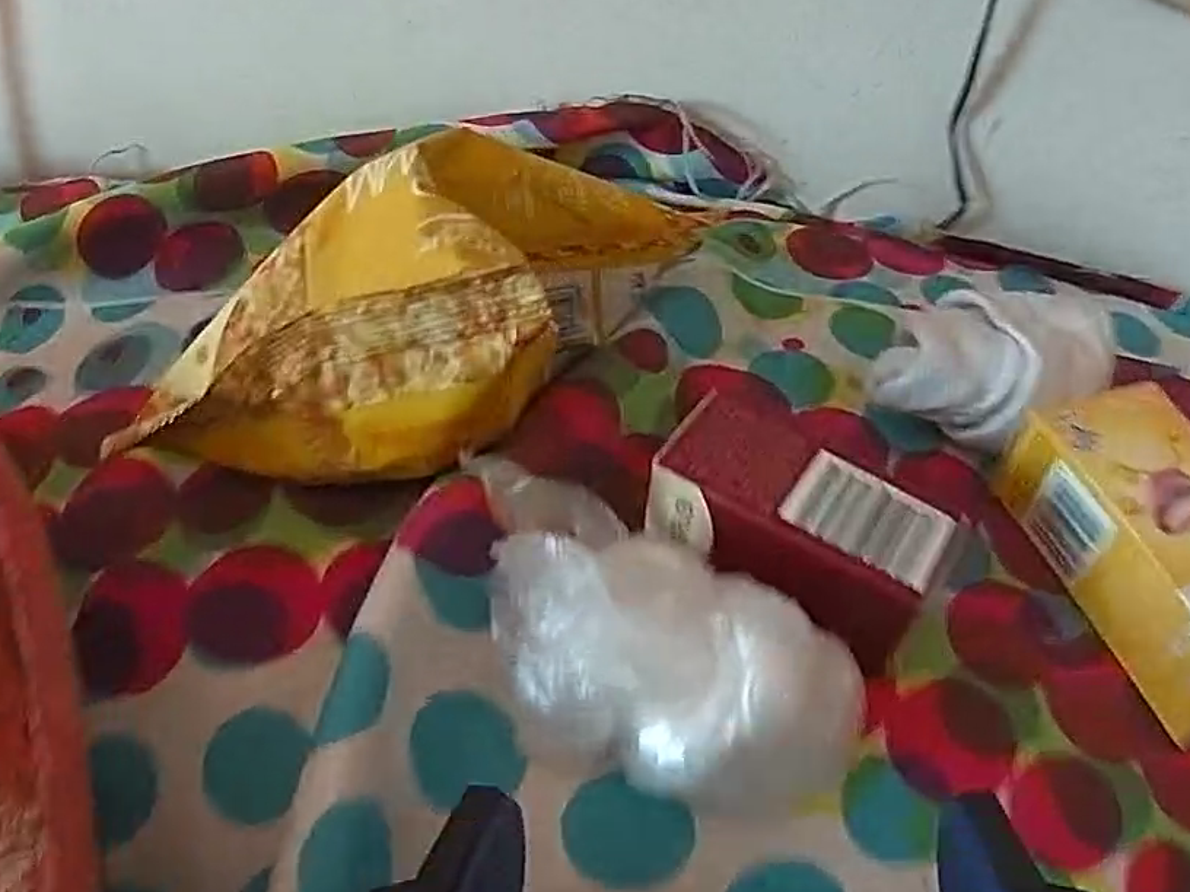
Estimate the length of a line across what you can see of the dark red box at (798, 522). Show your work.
Physical span ≈ 6.1 cm
Edges: (668, 439), (922, 602)
Span in pixels = √((922 − 668)² + (602 − 439)²) = 302 px
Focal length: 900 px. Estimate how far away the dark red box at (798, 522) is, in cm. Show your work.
Distance = focal length × physical span ÷ span in pixels = 900 × 6.1 ÷ 302 = 18.2 cm
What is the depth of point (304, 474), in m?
0.182
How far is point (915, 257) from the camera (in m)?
0.294
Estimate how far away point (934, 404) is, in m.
0.214
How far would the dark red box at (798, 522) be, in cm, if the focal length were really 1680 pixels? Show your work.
Distance = focal length × physical span ÷ span in pixels = 1680 × 6.1 ÷ 302 = 33.9 cm
